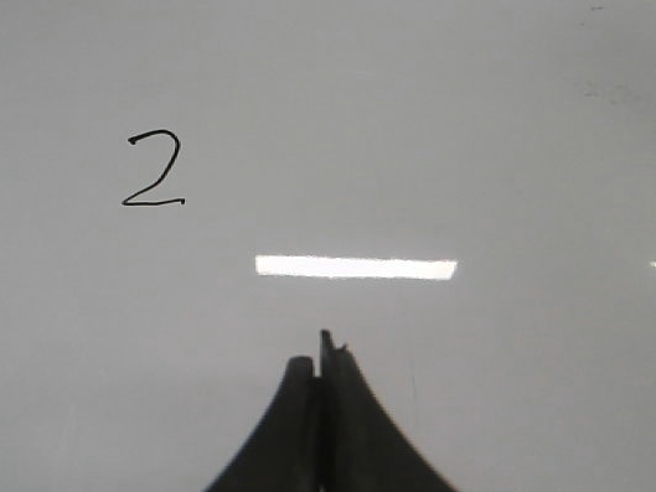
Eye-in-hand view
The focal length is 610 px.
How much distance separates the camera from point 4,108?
That's 372 mm.

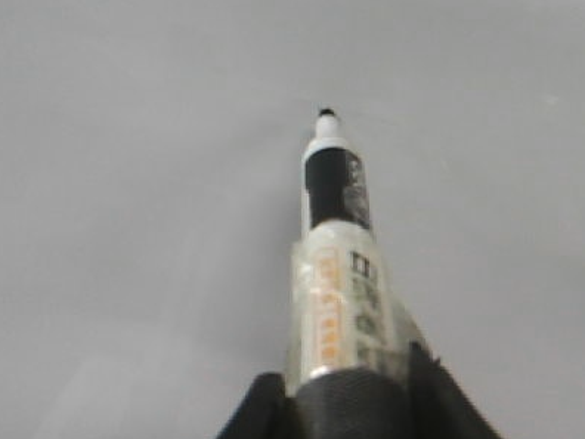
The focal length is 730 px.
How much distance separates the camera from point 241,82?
That's 224 mm.

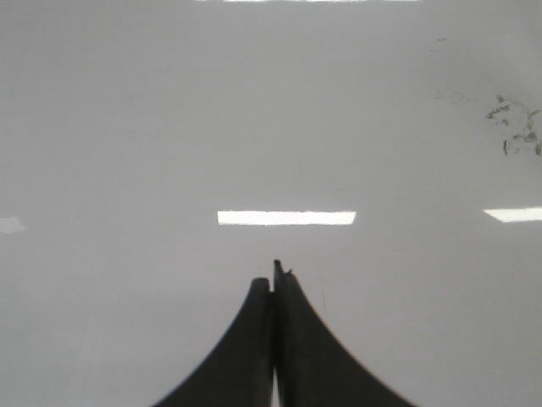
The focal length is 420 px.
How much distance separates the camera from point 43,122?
That's 374 mm.

